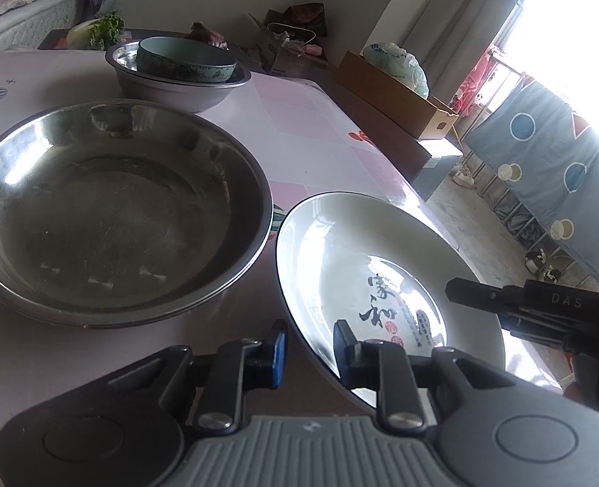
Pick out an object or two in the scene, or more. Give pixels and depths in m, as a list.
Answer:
- white plate (377, 268): 0.223 m
- stacked steel basins (113, 212): 0.181 m

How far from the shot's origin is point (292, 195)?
27.5cm

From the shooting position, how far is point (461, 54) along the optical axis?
45.15 inches

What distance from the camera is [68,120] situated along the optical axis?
181 millimetres

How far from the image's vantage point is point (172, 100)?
272 millimetres

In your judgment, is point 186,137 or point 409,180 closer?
point 186,137

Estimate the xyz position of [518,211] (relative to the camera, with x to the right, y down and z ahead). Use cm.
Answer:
(157.4, -24.4, 193.0)

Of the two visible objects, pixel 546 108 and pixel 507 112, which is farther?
pixel 507 112

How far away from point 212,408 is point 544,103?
2.540 m

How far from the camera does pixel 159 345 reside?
0.141 m

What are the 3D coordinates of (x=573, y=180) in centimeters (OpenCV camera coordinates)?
(179.8, -42.9, 151.5)

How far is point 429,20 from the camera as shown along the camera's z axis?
119.7 centimetres

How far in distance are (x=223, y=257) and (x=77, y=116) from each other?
16.3 centimetres

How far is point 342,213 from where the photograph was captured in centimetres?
22.2

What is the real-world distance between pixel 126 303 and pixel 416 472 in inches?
5.93

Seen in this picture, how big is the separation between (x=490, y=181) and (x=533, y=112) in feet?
2.141

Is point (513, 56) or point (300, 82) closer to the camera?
point (300, 82)

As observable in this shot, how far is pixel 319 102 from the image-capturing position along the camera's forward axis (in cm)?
49.9
